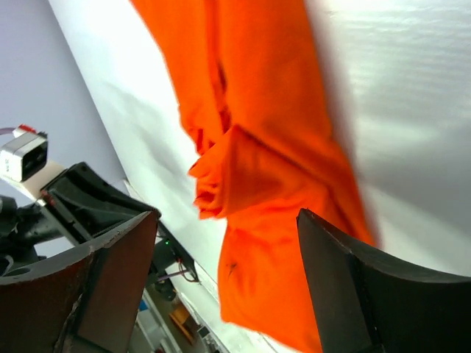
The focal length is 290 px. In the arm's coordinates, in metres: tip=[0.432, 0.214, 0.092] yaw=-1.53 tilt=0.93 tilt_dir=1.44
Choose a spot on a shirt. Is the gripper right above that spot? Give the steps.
Shirt: at (272, 132)
Spot straight below the gripper: (280, 184)
Gap right in the image ≈ -0.011 m
Gap up in the image ≈ 0.028 m
Image right, in the arm's axes = (cos(yaw), sin(yaw)) = (cos(-1.53), sin(-1.53)) = (0.041, -0.999)
Image up, in the arm's axes = (-sin(yaw), cos(yaw)) = (0.999, 0.041)
Move = gap right × image right + gap up × image up = -0.011 × (0.041, -0.999) + 0.028 × (0.999, 0.041) = (0.028, 0.012) m
Goal = tip + move = (0.432, 0.214) + (0.028, 0.012) = (0.460, 0.226) m
Distance to move = √(0.028² + 0.012²) = 0.030 m
Lined up (within 0.02 m)? 0.030 ≥ 0.02, so no
